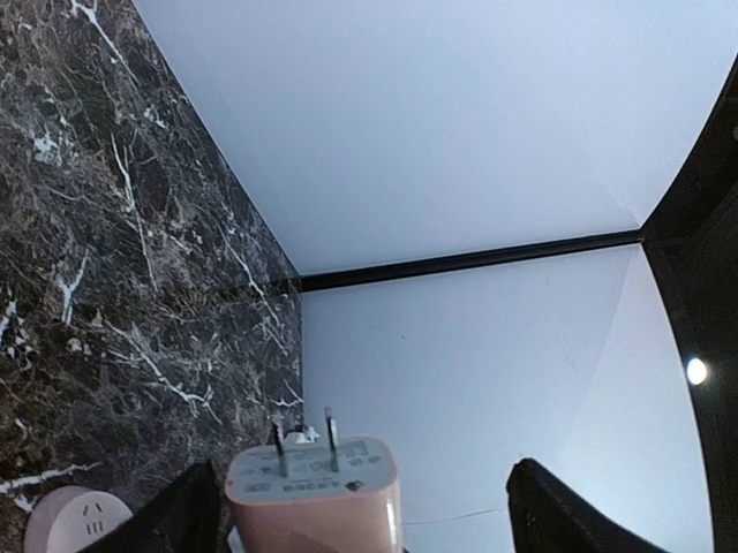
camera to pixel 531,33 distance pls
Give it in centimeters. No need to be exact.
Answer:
45 centimeters from the camera.
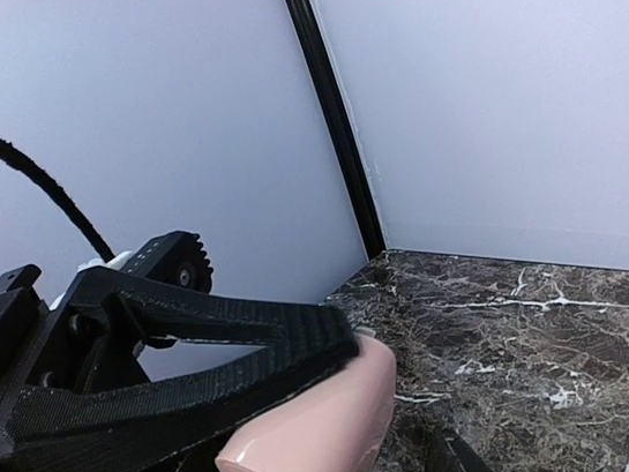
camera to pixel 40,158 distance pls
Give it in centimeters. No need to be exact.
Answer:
39 centimeters from the camera.
